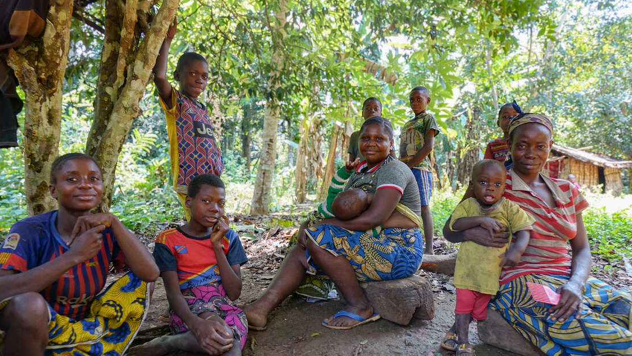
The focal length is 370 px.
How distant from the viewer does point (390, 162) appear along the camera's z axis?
2772mm

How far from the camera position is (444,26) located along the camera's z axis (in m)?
4.81

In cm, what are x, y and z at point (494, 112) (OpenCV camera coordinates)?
(595, -217, 1245)

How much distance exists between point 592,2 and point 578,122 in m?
5.35

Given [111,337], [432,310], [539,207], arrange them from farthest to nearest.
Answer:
[432,310], [539,207], [111,337]

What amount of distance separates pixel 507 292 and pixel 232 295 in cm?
166

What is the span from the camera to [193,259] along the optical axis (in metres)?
2.31

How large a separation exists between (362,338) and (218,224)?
121 centimetres

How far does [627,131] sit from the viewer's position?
54.2 feet

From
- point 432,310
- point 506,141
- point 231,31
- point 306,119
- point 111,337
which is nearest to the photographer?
point 111,337

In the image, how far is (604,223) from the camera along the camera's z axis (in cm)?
641

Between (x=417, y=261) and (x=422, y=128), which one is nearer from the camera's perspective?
(x=417, y=261)

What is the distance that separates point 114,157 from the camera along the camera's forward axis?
264 centimetres

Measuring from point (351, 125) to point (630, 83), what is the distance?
14811 mm

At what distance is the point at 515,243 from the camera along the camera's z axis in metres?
2.20

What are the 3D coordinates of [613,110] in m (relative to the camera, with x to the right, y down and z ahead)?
(12.41, -2.84, 15.67)

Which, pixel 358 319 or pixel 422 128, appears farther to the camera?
pixel 422 128

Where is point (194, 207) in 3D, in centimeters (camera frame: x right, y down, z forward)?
(-76, 18, 232)

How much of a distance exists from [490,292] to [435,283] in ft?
5.28

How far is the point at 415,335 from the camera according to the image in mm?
2541

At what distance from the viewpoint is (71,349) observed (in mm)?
1741

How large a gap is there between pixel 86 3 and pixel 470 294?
159 inches

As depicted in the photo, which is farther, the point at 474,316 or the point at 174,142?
the point at 174,142
